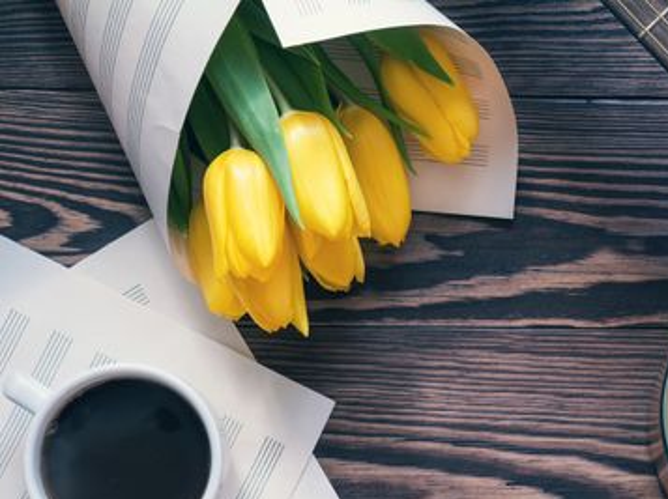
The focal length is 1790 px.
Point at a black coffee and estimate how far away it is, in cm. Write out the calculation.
Location: (126, 460)
Edge pixels: (45, 488), (206, 432)
Apparent size = sqrt((206 - 45)^2 + (488 - 432)^2) = 170 px
Physical size ≈ 7.9 cm
Distance = focal length * physical size / apparent size = 1790 * 7.9 / 170 = 83.2 cm
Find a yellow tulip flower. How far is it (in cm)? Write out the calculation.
Location: (378, 174)
Edge pixels: (360, 107), (399, 243)
Apparent size = sqrt((399 - 360)^2 + (243 - 107)^2) = 141 px
Physical size ≈ 6.5 cm
Distance = focal length * physical size / apparent size = 1790 * 6.5 / 141 = 82.5 cm
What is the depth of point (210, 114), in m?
0.811
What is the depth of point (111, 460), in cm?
83.6
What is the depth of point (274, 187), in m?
0.781
